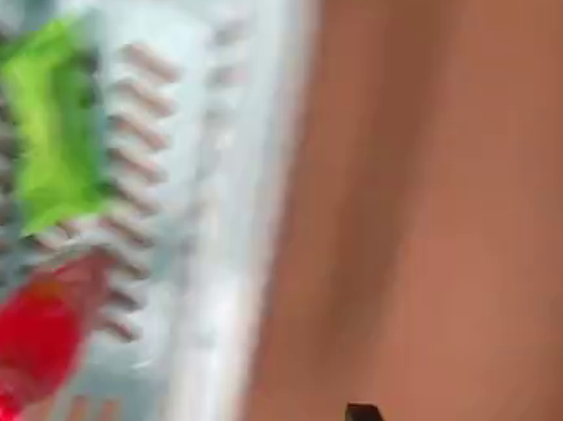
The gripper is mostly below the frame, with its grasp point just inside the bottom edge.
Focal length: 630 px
From fingertips to the green snack @ [38, 69], what's the distance, in millimetres? Roughly is fine. Just the number. 254
